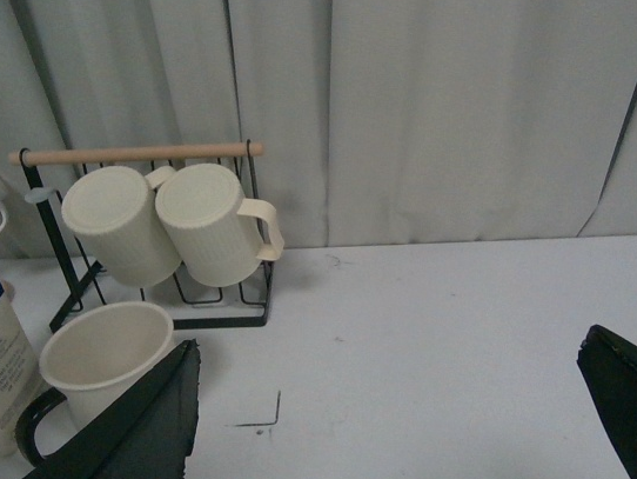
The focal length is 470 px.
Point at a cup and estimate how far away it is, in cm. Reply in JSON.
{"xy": [206, 213], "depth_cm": 39.6}
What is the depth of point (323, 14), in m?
0.450
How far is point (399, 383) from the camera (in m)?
0.424
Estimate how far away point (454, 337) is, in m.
0.474
